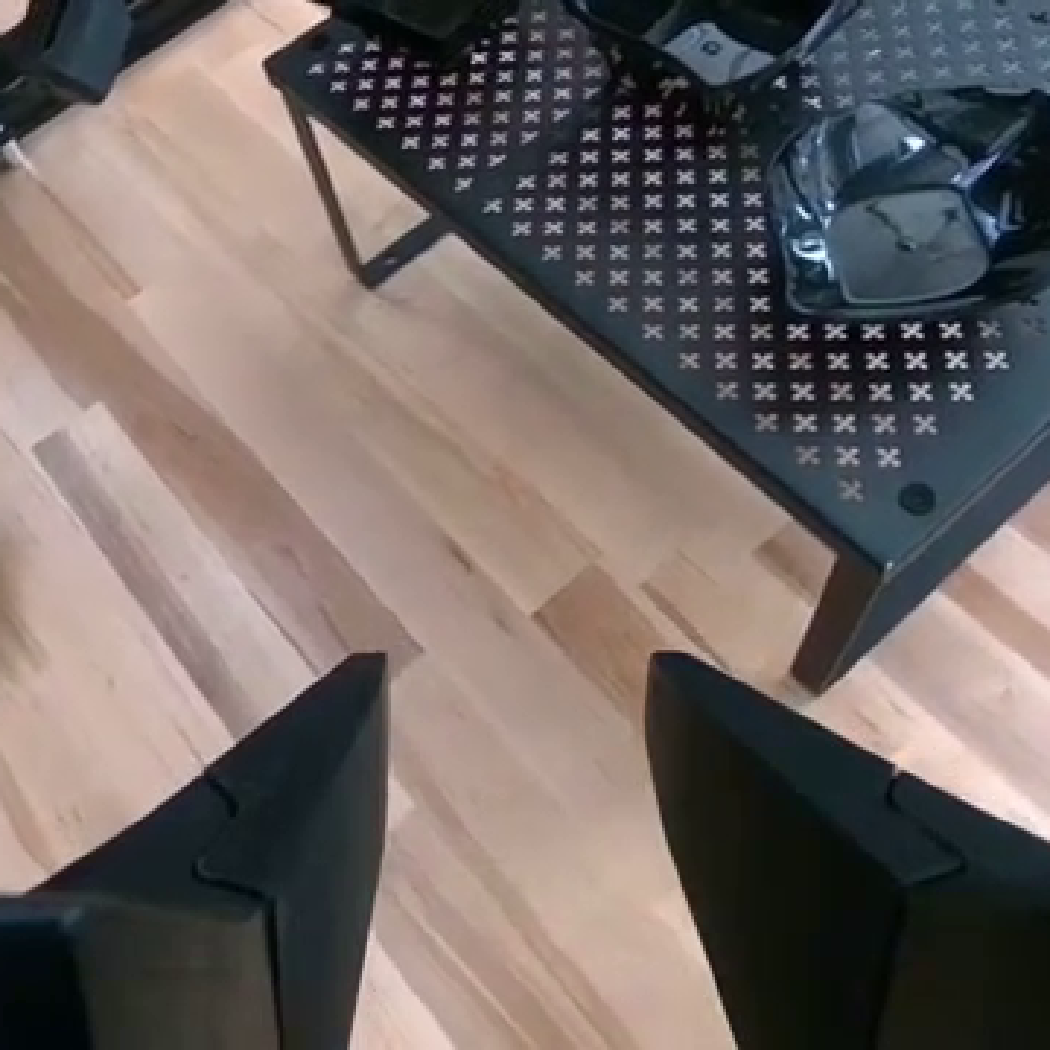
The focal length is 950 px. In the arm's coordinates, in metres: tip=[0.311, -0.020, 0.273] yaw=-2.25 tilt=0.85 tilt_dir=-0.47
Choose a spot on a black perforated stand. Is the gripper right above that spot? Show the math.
Black perforated stand: at (899, 427)
Spot straight below the gripper: (639, 908)
Error right in the image ≈ 0.092 m
Error up in the image ≈ 0.120 m
Image right, in the arm's axes = (cos(yaw), sin(yaw)) = (cos(-2.25), sin(-2.25)) = (-0.628, -0.778)
Image up, in the arm's axes = (-sin(yaw), cos(yaw)) = (0.778, -0.628)
Move = error right × image right + error up × image up = 0.092 × (-0.628, -0.778) + 0.120 × (0.778, -0.628) = (0.036, -0.147) m
Target = tip + move = (0.311, -0.020) + (0.036, -0.147) = (0.347, -0.167) m
Distance to move = √(0.036² + (-0.147)²) = 0.151 m
Lined up (within 0.02 m)? 0.151 ≥ 0.02, so no
